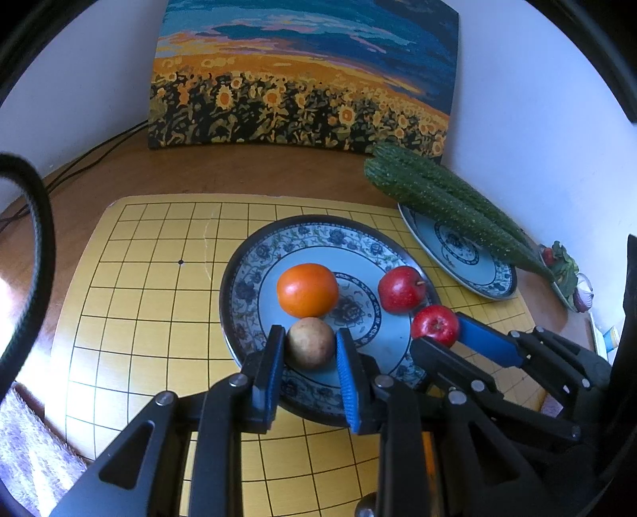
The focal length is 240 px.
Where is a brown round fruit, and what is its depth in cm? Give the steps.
Location: (310, 345)
Endpoints: (310, 317), (310, 369)
Size in the image = 369 - 317 = 52 px
True size ≈ 2.6 cm
Depth = focal length · true size / size in the image = 240 · 2.6 / 52 = 12.0 cm
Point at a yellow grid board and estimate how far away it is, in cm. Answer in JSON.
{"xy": [140, 327], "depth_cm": 11.7}
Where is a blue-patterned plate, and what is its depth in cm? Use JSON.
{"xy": [359, 253], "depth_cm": 18.7}
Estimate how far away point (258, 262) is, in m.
0.156
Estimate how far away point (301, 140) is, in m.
0.306
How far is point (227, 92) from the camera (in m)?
0.237
